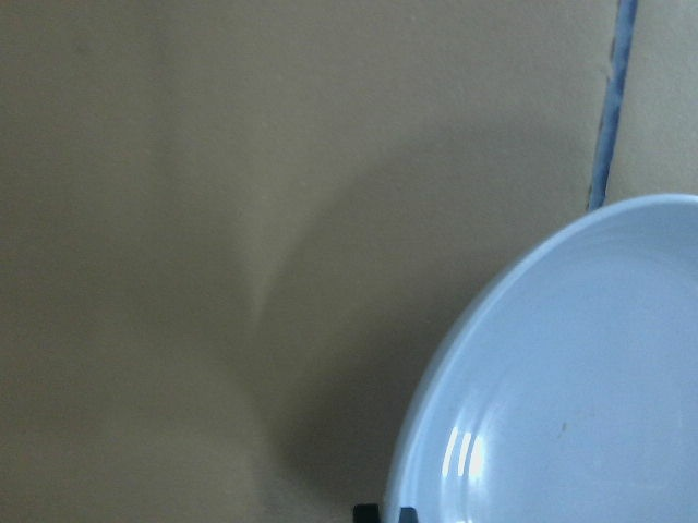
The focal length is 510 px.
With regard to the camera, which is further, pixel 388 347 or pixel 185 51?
pixel 388 347

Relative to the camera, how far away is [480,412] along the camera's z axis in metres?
0.182

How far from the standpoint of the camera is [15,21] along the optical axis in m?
0.133

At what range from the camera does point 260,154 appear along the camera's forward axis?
0.161m

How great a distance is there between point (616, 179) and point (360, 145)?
12.1 cm

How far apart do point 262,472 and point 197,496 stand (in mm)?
23

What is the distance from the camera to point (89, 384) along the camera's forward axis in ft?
0.504

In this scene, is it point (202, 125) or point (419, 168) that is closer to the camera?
point (202, 125)

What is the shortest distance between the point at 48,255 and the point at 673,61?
255 millimetres

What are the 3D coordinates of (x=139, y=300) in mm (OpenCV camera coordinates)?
(-64, 11, 155)

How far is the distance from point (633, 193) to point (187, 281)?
192 millimetres

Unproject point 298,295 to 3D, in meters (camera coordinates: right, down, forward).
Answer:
(-0.018, 0.011, 0.174)

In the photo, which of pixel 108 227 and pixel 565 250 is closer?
pixel 108 227

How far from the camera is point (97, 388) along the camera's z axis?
15.5 cm

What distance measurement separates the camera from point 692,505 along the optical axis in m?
0.204

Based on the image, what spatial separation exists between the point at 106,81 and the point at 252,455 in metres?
0.129

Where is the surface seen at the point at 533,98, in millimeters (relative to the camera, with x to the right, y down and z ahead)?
(72, -65, 197)

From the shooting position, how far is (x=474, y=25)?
18.2cm

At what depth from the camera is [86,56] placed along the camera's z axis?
0.458 ft

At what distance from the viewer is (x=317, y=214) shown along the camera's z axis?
0.172 meters

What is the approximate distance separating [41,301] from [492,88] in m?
0.167
